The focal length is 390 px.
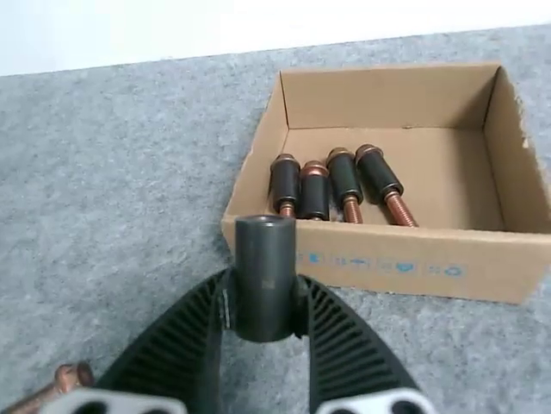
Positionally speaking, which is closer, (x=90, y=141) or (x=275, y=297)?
(x=275, y=297)

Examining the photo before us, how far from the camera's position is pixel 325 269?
202 mm

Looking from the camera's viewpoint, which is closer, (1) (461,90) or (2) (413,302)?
(2) (413,302)

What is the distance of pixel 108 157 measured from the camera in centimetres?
32.8

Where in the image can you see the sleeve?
[263,260]

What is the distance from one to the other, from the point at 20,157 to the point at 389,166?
12.59 inches

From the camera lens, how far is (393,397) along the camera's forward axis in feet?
0.242

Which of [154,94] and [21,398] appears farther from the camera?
[154,94]

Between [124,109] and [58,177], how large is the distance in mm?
98

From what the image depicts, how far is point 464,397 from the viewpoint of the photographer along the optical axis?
0.556ft

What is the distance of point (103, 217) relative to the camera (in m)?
0.278

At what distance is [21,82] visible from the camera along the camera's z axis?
456 mm

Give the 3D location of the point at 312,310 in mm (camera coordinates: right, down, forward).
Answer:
(8, 29, 108)

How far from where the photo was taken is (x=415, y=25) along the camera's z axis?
1.304 feet

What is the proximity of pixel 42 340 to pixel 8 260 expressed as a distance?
0.078m

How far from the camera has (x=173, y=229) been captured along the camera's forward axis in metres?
0.261

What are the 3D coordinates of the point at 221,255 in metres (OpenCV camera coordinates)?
(-0.040, 0.030, 0.240)

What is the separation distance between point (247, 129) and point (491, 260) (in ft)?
0.719
